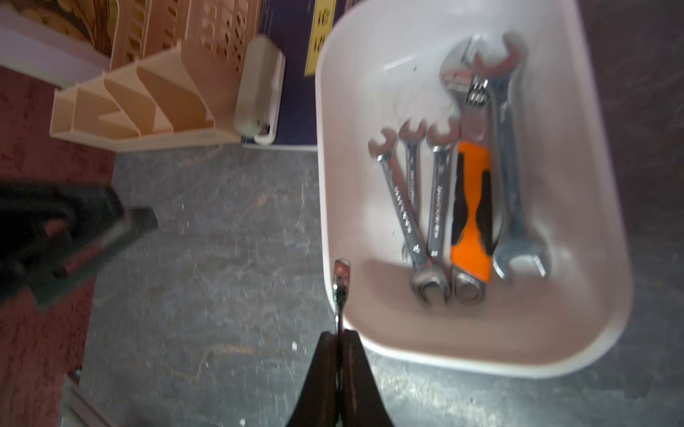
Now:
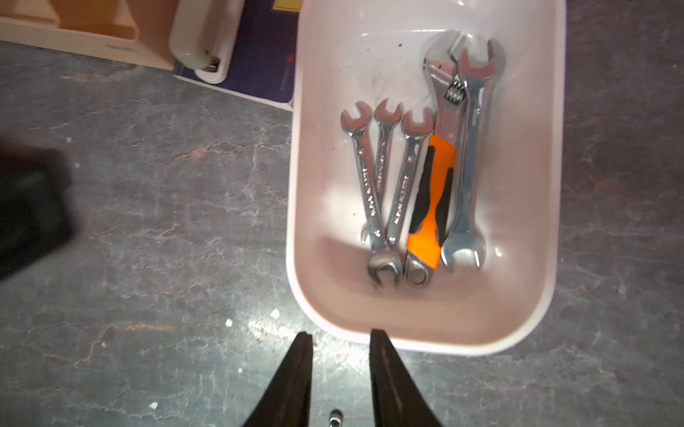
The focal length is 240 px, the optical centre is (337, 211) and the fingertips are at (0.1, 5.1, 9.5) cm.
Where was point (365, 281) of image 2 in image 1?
[413, 301]
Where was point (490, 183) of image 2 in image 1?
[538, 180]
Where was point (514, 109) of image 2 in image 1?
[545, 94]
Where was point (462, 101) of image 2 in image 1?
[487, 101]
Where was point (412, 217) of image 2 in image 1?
[452, 229]
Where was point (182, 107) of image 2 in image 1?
[249, 167]
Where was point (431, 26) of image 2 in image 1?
[442, 41]
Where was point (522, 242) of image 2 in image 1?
[588, 241]
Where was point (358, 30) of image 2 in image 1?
[375, 66]
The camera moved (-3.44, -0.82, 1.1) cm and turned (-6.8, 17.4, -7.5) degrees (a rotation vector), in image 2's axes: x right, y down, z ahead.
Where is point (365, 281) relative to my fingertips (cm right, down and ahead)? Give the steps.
Match in image 1: (413, 301)
Lens distortion: small
Corrected for the turn = (413, 301) rotated by (6.8, -17.4, 7.5) degrees = (327, 271)
Disparity in x = 327 - 365 = -38 px
Pixels from centre = 327 - 337 = -10 px
Depth = (focal length × move right - pixels from centre × move ahead) / disparity = (240 × (-3.44) - (-10) × 1.1) / (-38) = (-825.6 - (-11)) / (-38) = -814.6 / (-38) = 21.4 cm
Right of the camera ≈ 2.5 cm
Down from the camera ≈ 5.9 cm
Offset = (right, down, depth) - fingertips = (2.5, 5.9, 21.4) - (0.1, 5.1, 9.5) = (2.4, 0.8, 11.9) cm
Between the fingers? no
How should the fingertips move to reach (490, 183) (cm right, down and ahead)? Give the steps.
Match in image 1: (538, 180)
Lens distortion: small
Corrected for the turn = (538, 180) rotated by (6.8, -17.4, 7.5) degrees = (442, 177)
Disparity in x = 442 - 490 = -48 px
Pixels from centre = 442 - 337 = 105 px
Depth = (focal length × move right - pixels from centre × move ahead) / disparity = (240 × (-3.44) - 105 × 1.1) / (-48) = (-825.6 - 115.5) / (-48) = -941.1 / (-48) = 19.6 cm
Right of the camera ≈ 12.5 cm
Down from the camera ≈ -2.1 cm
Offset = (right, down, depth) - fingertips = (12.5, -2.1, 19.6) - (0.1, 5.1, 9.5) = (12.4, -7.2, 10.1) cm
Between the fingers? no
